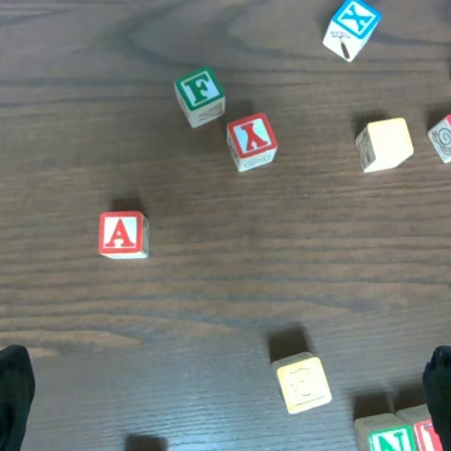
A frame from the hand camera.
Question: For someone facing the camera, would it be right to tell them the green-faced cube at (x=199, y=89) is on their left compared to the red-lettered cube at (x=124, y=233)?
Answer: Yes

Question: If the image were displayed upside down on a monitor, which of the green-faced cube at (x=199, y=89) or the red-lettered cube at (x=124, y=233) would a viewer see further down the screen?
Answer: The green-faced cube

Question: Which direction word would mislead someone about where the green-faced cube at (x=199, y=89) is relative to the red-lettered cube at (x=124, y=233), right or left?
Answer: Left

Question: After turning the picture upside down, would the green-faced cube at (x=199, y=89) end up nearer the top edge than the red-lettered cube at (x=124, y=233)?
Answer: No

